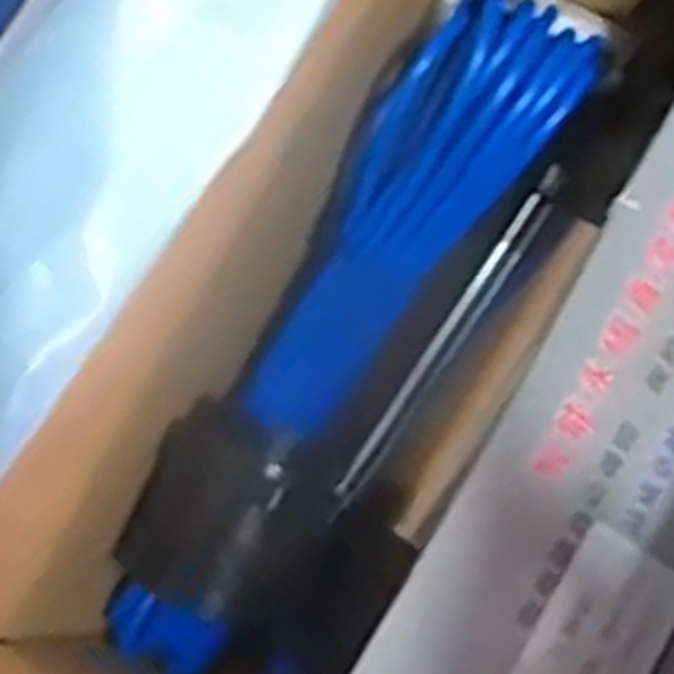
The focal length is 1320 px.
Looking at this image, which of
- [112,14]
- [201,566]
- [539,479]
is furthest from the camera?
[201,566]

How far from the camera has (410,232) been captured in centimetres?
59.5

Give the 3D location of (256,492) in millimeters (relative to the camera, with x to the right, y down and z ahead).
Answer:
(-32, 64, 543)

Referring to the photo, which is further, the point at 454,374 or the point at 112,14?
the point at 454,374

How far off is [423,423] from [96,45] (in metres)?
0.271

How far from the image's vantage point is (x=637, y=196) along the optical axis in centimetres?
49.7

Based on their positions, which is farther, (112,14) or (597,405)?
(597,405)

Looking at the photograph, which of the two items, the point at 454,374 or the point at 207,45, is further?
the point at 454,374

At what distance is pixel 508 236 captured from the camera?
59.8cm

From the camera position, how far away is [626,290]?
19.50 inches

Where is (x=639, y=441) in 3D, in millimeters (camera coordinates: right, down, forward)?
(117, 41, 501)

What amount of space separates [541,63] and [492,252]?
0.088 metres

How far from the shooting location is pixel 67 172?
0.393 m

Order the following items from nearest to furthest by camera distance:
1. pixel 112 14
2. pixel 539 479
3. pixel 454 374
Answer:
pixel 112 14 < pixel 539 479 < pixel 454 374

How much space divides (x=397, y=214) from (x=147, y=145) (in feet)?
0.684

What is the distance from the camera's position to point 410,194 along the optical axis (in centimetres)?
58.7

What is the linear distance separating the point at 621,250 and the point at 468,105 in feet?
0.360

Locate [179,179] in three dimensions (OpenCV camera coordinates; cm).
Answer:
(-4.8, -4.8, 41.4)

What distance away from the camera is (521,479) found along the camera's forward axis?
0.481 meters

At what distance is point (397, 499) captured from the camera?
0.601m

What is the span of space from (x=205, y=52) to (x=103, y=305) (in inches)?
3.35

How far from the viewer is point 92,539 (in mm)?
578

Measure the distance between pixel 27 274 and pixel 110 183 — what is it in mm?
36
